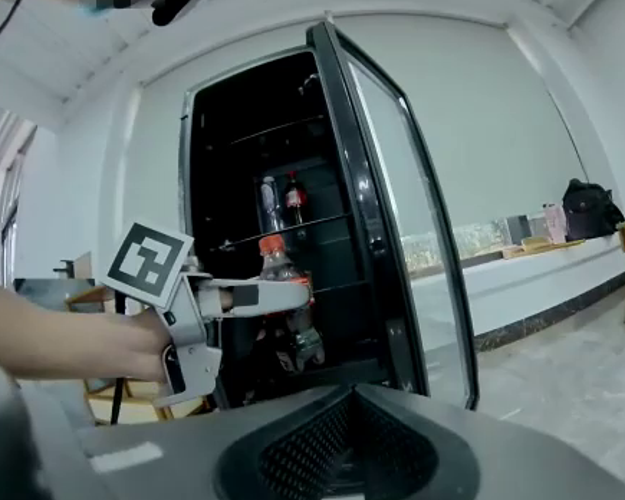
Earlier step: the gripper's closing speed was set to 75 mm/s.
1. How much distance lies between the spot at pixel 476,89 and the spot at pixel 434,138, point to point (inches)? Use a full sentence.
The estimated distance from the spot at pixel 434,138 to the spot at pixel 476,89 is 24.6 in.
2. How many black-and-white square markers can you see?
Just one
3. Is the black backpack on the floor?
No, the black backpack is resting on the ledge by the wall.
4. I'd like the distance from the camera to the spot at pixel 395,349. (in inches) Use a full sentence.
From the viewpoint of this photo, the spot at pixel 395,349 is 12.0 in away.
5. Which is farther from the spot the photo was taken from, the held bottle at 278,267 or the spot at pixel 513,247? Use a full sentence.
Comparing the spot at pixel 513,247 and the held bottle at 278,267, the more distant object is the spot at pixel 513,247.
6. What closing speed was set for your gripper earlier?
75 mm/s
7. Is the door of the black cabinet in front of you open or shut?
Open
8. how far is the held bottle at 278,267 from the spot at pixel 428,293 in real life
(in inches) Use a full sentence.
As the crow flies, the spot at pixel 428,293 to the held bottle at 278,267 is 13.9 in.
